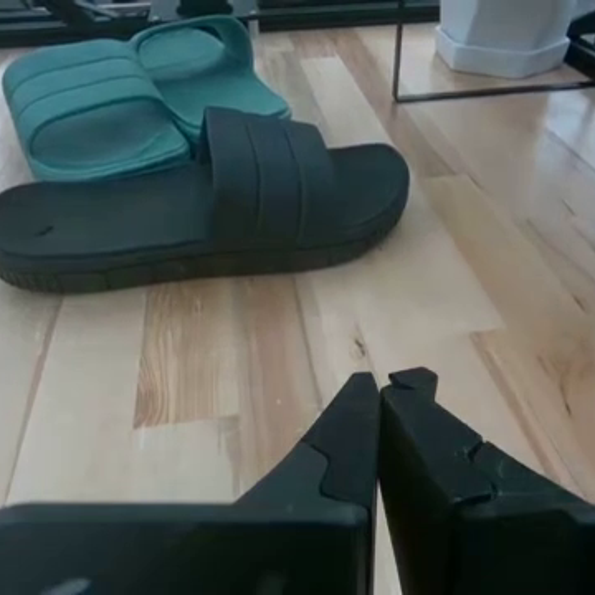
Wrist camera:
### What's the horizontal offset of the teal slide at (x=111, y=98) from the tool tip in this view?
left 15.1 cm

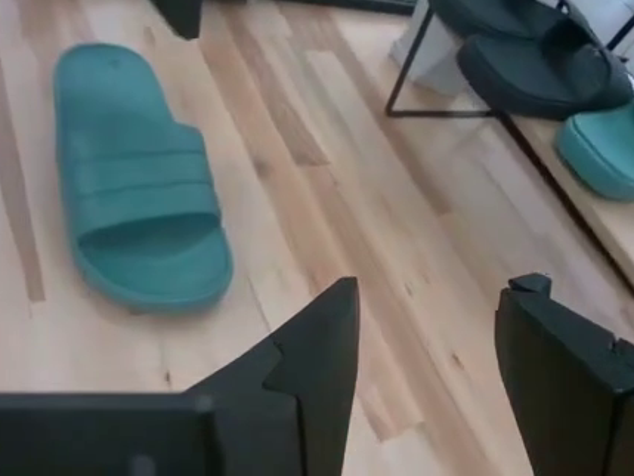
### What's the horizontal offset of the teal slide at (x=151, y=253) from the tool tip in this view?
left 16.9 cm

